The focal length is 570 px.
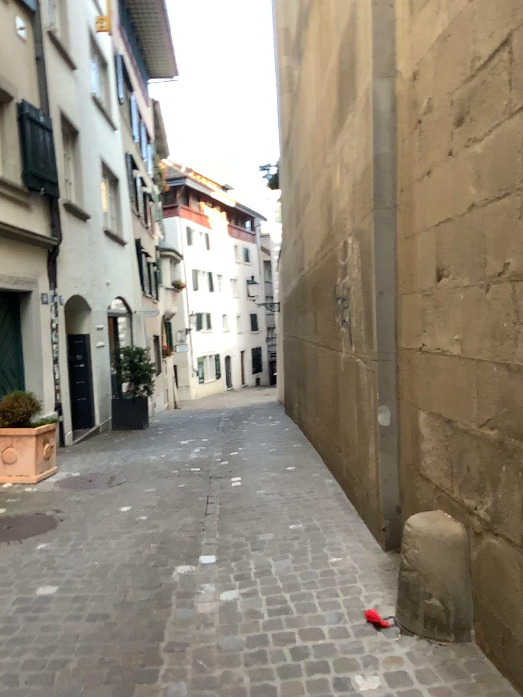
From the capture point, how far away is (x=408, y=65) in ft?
9.99

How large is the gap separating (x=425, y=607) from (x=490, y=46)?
2.27 m

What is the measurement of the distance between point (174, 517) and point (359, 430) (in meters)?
1.53

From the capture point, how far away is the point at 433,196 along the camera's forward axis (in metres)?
2.71

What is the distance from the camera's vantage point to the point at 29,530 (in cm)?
411

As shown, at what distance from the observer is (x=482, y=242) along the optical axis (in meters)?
2.25

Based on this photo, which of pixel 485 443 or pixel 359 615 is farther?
pixel 359 615

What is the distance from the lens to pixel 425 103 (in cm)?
280

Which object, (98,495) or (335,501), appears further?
(98,495)

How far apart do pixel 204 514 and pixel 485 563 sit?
254 cm

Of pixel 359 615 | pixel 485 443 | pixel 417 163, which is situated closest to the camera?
pixel 485 443

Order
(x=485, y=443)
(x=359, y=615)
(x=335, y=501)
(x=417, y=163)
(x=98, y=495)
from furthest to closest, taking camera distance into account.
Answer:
(x=98, y=495), (x=335, y=501), (x=417, y=163), (x=359, y=615), (x=485, y=443)

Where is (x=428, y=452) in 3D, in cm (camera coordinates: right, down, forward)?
(84, 56, 288)

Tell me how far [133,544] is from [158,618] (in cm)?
107

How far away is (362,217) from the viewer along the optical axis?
392cm

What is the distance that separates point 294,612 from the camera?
8.87ft

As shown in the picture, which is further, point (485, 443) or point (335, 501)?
point (335, 501)

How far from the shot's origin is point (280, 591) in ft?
9.66

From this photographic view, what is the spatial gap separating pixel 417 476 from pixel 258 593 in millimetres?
1019

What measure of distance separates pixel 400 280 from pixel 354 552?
63.3 inches

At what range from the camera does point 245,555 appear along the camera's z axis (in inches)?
137

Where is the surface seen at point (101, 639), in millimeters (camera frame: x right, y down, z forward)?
(-703, 1319, 2533)

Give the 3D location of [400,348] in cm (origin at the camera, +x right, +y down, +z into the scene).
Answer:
(79, 4, 322)
